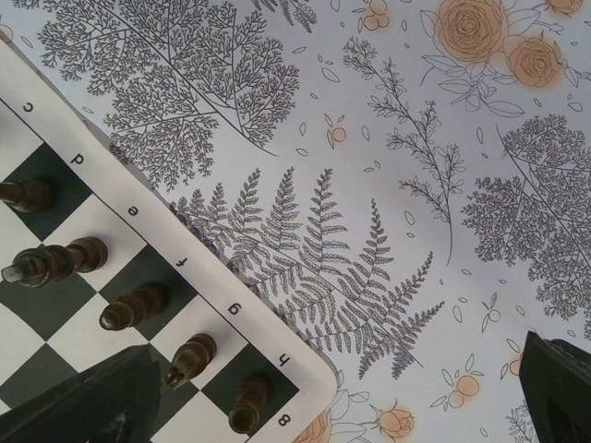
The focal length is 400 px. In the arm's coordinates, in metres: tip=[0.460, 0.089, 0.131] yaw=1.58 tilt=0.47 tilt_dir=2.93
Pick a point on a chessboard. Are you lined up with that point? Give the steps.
Chessboard: at (27, 337)
Where the gripper would land: (328, 291)
Error right in the picture ~ -0.157 m
Error up in the picture ~ -0.021 m
Picture right, in the arm's axes = (cos(yaw), sin(yaw)) = (cos(1.58), sin(1.58)) = (-0.009, 1.000)
Picture up, in the arm's axes = (-sin(yaw), cos(yaw)) = (-1.000, -0.009)
Move = error right * picture right + error up * picture up = -0.157 * (-0.009, 1.000) + (-0.021) * (-1.000, -0.009) = (0.022, -0.157) m
New position = tip + move = (0.460, 0.089) + (0.022, -0.157) = (0.482, -0.068) m
Distance to move = sqrt(0.022**2 + (-0.157)**2) = 0.159 m
Lined up (within 0.02 m)? 0.159 >= 0.02, so no
